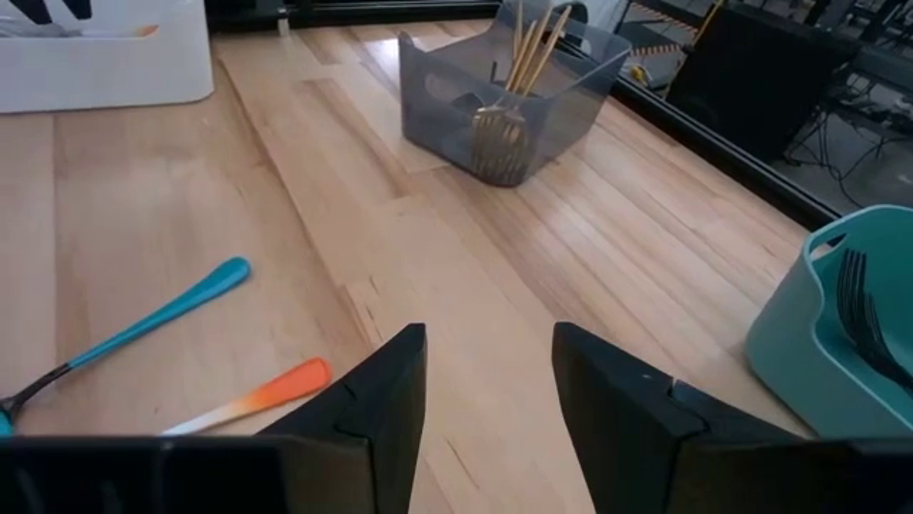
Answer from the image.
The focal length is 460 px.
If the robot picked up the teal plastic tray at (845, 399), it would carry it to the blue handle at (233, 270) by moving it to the left in the frame.
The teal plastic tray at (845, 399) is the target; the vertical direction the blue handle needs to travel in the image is down.
